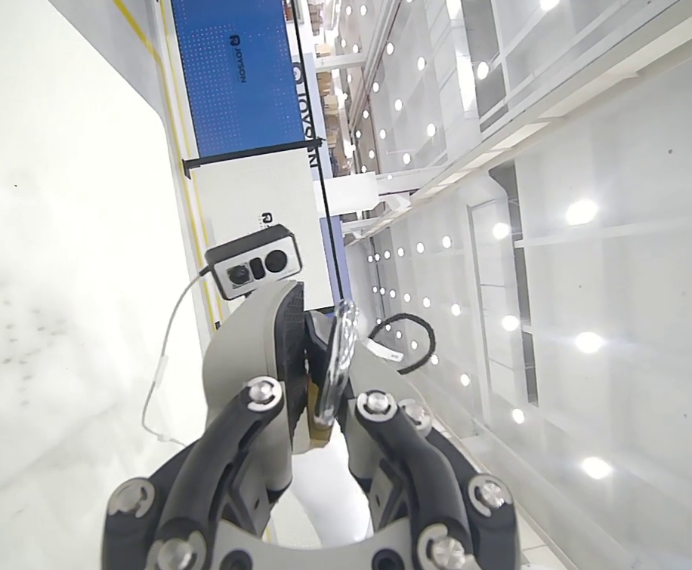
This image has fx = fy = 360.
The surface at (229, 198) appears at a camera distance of 3.06 metres.
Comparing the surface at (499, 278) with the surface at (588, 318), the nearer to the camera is the surface at (588, 318).
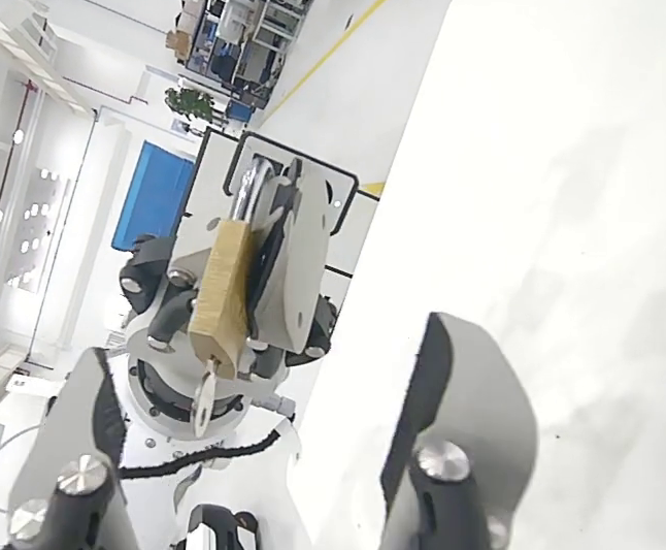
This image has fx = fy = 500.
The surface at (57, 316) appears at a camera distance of 5.55 metres.
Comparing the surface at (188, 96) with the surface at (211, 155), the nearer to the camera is the surface at (211, 155).
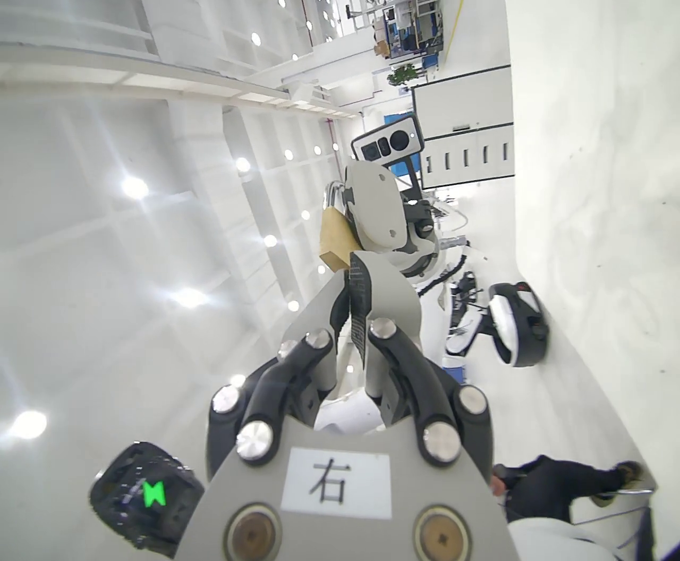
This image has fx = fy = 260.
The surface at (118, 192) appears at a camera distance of 2.57 metres.
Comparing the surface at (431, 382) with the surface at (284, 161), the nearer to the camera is the surface at (431, 382).
